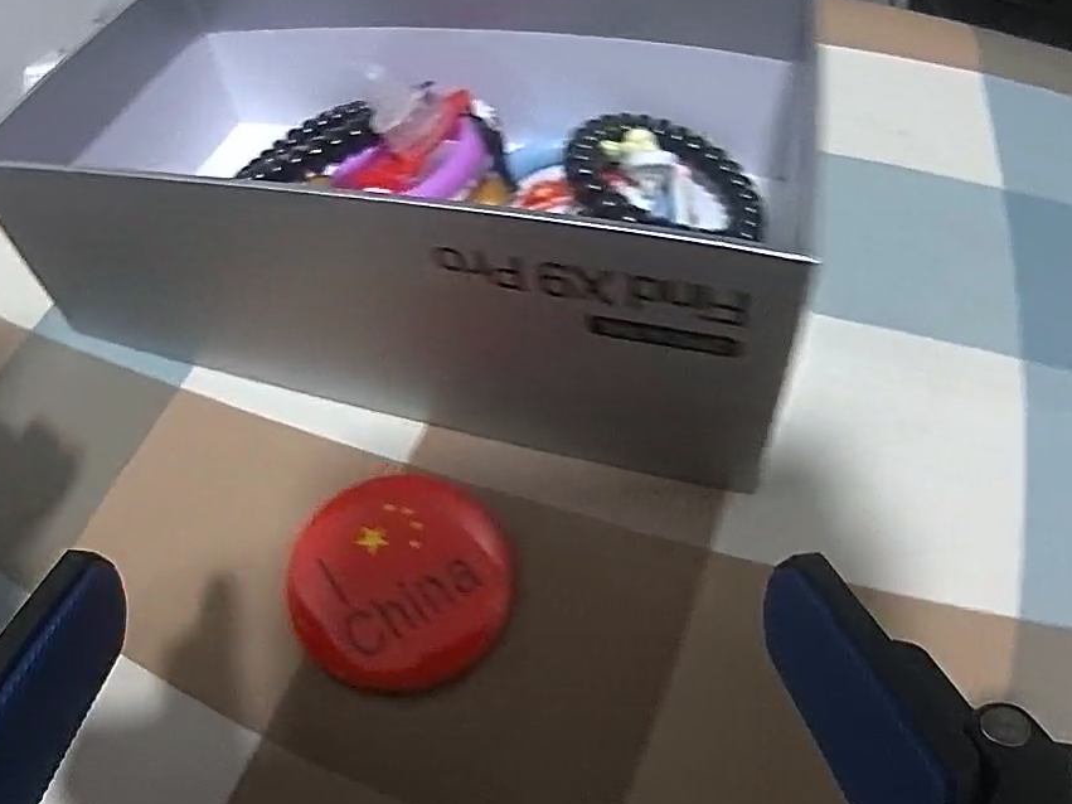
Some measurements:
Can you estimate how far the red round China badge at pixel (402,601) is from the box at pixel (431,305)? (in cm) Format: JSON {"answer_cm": 5.2}
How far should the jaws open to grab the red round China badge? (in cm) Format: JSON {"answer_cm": 4.2}
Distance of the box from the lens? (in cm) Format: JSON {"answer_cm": 12.9}
